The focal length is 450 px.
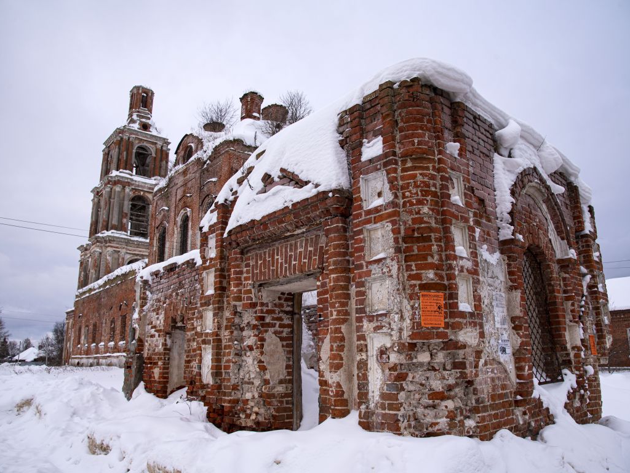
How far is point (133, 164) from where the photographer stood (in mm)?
33915

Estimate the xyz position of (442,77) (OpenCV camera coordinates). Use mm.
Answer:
(1231, -1542, 4350)

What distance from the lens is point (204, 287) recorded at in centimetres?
653

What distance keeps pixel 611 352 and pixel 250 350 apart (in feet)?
90.2

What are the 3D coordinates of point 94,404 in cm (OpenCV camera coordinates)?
(-394, 299, 806)

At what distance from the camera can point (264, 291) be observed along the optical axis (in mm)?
5720

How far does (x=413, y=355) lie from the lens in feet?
12.3

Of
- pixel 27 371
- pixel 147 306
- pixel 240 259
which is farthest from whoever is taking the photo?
pixel 27 371

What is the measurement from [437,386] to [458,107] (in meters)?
2.77

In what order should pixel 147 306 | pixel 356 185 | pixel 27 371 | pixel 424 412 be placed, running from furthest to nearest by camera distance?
1. pixel 27 371
2. pixel 147 306
3. pixel 356 185
4. pixel 424 412

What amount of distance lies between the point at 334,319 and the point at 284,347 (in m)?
1.62

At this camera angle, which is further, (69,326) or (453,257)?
(69,326)

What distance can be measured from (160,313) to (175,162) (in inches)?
551

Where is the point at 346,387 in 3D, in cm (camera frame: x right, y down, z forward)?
(30, 142, 422)

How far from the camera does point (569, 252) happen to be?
6251 millimetres

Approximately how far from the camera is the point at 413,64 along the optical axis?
431 cm

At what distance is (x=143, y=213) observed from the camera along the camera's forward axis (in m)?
34.5

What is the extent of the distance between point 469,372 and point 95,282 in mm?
30349

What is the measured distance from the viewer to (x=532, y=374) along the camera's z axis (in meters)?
4.63

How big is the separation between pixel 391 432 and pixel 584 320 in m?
4.09

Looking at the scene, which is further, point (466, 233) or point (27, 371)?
point (27, 371)

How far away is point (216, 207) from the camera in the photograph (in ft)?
21.7

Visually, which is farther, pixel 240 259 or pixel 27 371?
pixel 27 371
